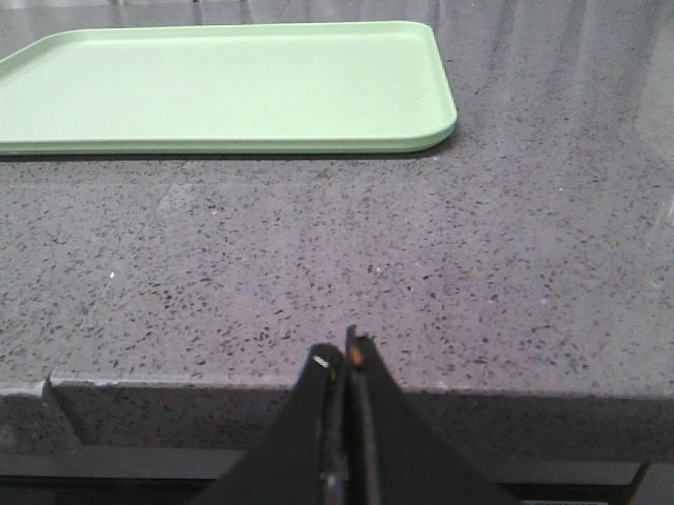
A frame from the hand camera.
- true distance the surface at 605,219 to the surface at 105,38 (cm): 49.6
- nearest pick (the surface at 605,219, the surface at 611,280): surface at 611,280
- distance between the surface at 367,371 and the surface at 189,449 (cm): 12.1
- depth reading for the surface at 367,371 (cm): 9.6
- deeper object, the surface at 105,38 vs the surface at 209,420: surface at 105,38
